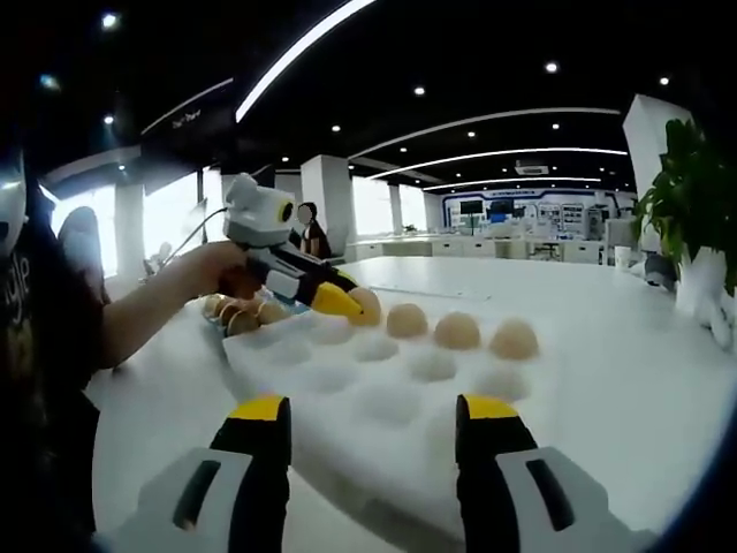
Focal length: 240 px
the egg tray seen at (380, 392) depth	14.7 centimeters
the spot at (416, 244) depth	344.1 centimeters
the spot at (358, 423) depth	12.0 centimeters
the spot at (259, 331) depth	26.0 centimeters
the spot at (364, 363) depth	18.6 centimeters
